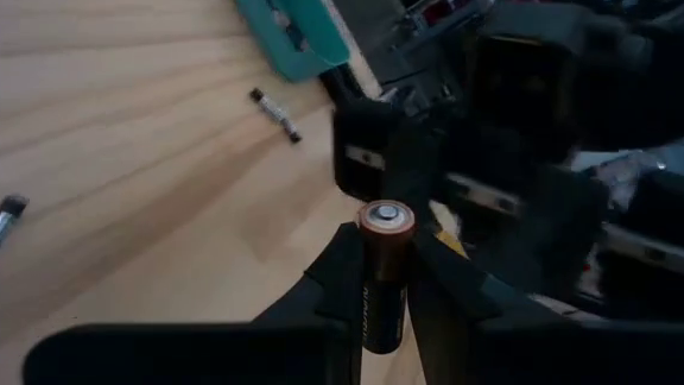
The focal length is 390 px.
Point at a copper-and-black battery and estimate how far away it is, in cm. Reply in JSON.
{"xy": [386, 216], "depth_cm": 9.7}
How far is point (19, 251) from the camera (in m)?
0.20
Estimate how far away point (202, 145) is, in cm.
32.6
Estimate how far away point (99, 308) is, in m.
0.22
